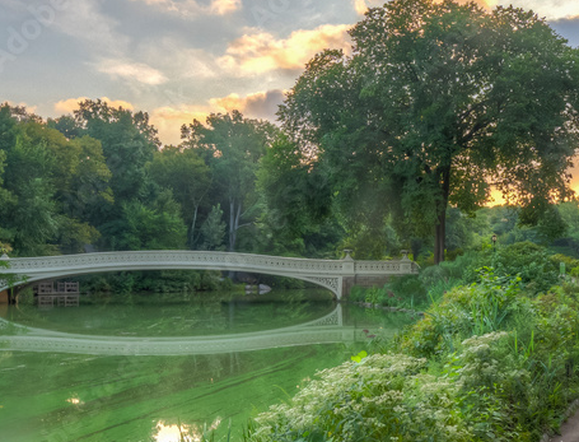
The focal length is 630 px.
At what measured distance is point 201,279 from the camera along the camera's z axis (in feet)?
140

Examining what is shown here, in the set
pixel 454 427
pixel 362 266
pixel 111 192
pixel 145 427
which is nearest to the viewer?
pixel 454 427

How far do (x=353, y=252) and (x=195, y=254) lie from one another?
9291 mm

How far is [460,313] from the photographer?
8.81 metres

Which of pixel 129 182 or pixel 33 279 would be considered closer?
pixel 33 279

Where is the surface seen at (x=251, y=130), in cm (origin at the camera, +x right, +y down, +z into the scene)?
(-297, -776, 5761)

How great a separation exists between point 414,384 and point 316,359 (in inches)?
433

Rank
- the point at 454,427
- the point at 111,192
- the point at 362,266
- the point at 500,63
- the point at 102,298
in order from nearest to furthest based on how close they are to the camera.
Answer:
the point at 454,427 → the point at 500,63 → the point at 362,266 → the point at 102,298 → the point at 111,192

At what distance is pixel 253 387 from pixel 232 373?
198 centimetres

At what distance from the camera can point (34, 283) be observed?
38.5 m

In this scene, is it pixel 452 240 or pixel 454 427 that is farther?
pixel 452 240

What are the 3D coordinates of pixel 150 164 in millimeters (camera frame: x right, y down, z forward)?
(-10244, -4148, 51875)

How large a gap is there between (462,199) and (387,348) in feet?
70.7

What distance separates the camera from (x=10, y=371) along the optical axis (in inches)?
594

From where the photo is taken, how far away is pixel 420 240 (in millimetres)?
38452

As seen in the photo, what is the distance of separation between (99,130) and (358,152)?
33224 mm

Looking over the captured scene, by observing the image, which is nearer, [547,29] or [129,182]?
[547,29]

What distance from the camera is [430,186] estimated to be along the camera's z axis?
27.0 metres

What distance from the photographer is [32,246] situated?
3938 cm

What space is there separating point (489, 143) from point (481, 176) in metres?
2.53

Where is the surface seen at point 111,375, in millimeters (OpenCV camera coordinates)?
(-3740, 3353, 14318)

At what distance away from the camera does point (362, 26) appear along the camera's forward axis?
29.2m

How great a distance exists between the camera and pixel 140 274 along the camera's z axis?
137ft
